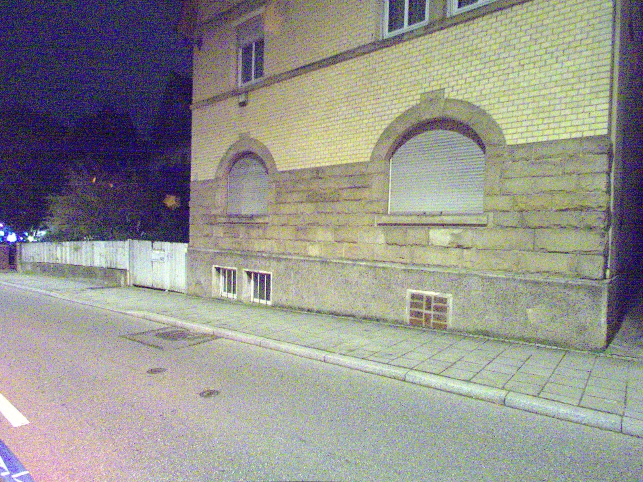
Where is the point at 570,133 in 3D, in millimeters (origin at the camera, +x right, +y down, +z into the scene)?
(3209, -1359, 5321)

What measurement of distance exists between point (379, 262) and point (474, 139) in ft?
8.04

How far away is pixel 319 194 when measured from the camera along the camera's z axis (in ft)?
26.0

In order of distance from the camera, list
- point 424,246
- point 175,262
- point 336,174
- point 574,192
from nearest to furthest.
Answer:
point 574,192 → point 424,246 → point 336,174 → point 175,262

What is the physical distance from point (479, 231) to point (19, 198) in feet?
107

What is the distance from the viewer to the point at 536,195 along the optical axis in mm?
5533

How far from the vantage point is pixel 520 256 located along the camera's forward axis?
5.69 meters

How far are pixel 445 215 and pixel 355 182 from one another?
5.99 feet

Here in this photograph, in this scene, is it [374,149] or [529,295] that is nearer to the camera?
[529,295]

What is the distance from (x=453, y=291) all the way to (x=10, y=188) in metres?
30.3

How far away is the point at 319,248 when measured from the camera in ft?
26.0

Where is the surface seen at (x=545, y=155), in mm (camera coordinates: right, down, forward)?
(2997, -1108, 5485)

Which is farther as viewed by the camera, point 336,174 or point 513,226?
point 336,174

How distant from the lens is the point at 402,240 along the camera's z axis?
22.3 ft

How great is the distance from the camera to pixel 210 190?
10255mm

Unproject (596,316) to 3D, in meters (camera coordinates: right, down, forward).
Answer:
(3.37, 0.90, 5.07)

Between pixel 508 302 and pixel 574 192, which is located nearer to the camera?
pixel 574 192

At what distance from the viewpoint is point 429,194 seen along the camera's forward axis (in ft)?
22.1

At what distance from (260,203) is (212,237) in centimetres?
182

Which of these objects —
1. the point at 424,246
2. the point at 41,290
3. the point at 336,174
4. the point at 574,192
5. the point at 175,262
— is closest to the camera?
the point at 574,192

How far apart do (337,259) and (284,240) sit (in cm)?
150

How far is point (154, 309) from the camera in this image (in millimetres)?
8862

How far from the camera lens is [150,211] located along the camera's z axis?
17.8 metres
